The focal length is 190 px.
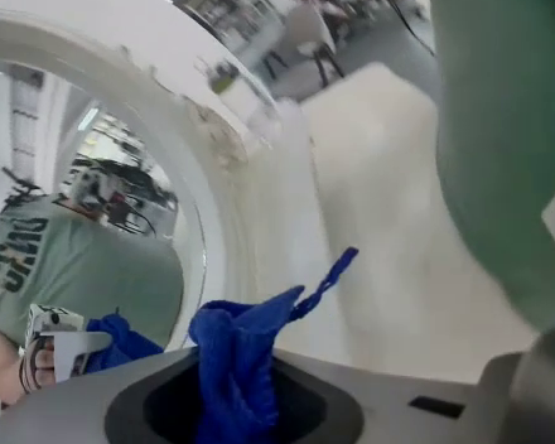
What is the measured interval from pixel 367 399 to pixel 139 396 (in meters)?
0.08

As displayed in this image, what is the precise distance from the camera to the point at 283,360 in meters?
0.08

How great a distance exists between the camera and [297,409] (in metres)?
0.06

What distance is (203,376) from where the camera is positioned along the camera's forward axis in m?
0.06

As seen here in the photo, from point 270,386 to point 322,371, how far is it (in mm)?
25

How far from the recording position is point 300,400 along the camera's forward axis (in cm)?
5.9

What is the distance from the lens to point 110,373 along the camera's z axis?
0.138 feet

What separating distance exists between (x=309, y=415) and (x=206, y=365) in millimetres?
49

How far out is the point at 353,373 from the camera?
6.5 cm

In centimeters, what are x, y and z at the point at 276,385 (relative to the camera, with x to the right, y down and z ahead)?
(0.4, 7.4, 7.0)

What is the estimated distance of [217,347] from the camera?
70 mm

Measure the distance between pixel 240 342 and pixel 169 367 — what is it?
0.112 feet

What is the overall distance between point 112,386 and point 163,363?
0.082 ft

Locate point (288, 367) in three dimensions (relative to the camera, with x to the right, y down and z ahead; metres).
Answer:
(0.008, 0.064, 0.072)

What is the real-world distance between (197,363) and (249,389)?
1.06 inches

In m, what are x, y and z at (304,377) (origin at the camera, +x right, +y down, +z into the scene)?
(0.015, 0.063, 0.065)

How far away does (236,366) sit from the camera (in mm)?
70

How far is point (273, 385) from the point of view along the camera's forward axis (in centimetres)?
7.0
